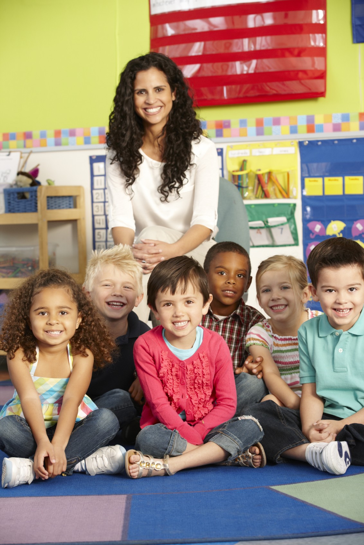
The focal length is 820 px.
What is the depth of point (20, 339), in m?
1.98
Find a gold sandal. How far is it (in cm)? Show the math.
Position in the image: (147, 464)
Edge pixels: (125, 461), (173, 473)
Span in the image = √((173 − 125)² + (473 − 461)²) = 49 px
Physical span ≈ 11.4 cm
Depth = focal length × physical span / span in the image = 820 × 11.4 / 49 = 190.8 cm
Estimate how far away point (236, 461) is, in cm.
193.5
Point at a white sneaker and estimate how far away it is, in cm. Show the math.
Position in the image: (329, 457)
Edge pixels: (305, 453), (351, 460)
Span in the image = √((351 − 305)² + (460 − 453)²) = 47 px
Physical span ≈ 10.3 cm
Depth = focal length × physical span / span in the image = 820 × 10.3 / 47 = 179.7 cm
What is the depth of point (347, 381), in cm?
196.1
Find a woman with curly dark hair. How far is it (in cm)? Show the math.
Position in the image: (159, 166)
Edge pixels: (145, 319), (150, 53)
Span in the image = √((150 − 145)² + (319 − 53)²) = 266 px
Physical span ≈ 85.7 cm
Depth = focal length × physical span / span in the image = 820 × 85.7 / 266 = 264.2 cm
